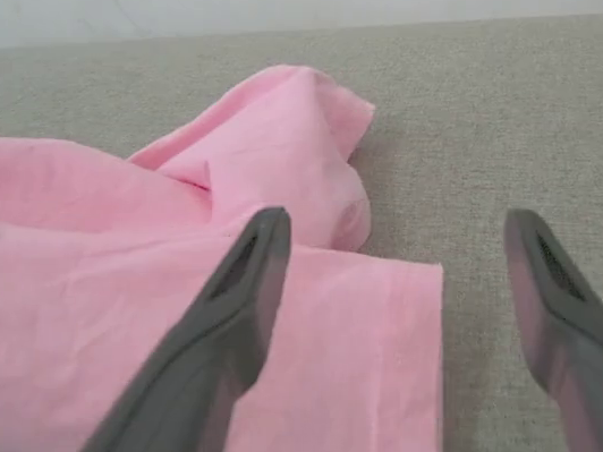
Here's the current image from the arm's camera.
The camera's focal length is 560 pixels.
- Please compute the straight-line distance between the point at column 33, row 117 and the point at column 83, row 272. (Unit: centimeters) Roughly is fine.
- 25 cm.
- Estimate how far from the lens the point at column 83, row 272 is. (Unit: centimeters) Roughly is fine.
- 18 cm.
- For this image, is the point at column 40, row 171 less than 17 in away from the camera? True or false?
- True.
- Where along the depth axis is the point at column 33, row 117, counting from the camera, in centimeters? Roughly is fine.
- 39 cm.
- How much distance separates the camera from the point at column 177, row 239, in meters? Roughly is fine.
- 0.19 m.
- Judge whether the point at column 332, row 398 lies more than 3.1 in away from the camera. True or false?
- True.
